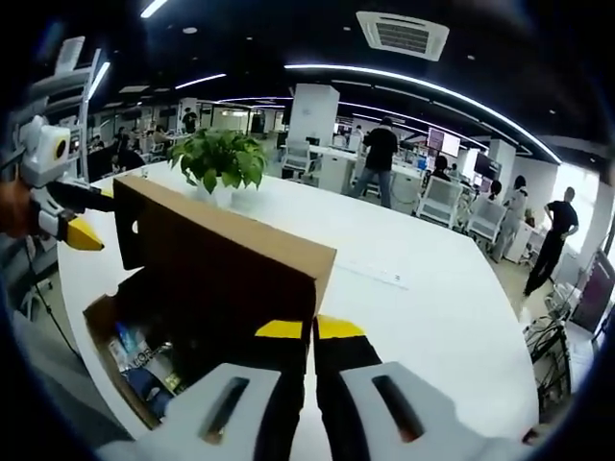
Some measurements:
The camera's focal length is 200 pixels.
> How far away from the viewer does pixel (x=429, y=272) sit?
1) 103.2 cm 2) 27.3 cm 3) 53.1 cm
3
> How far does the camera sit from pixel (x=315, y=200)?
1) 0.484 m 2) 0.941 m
2
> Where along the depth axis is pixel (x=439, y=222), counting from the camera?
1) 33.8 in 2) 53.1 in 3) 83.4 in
3
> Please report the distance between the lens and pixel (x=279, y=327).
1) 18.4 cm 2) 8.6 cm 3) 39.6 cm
2
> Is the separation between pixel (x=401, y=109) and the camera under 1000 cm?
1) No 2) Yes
2
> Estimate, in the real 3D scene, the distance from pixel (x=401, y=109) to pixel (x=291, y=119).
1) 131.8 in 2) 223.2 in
1
